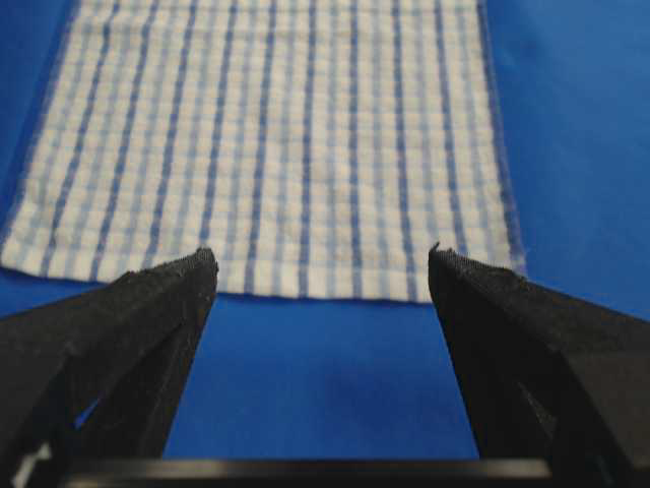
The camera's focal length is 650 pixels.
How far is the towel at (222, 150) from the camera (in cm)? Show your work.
True span ≈ 25.9 cm
Endpoints: (27, 150), (503, 150)
Span in the image = 503 - 27 = 476 px
Distance from the camera = focal length × true span / span in the image = 650 × 25.9 / 476 = 35.4 cm
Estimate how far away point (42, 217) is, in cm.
33.4
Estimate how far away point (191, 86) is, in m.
0.379
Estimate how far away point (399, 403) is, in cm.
28.3
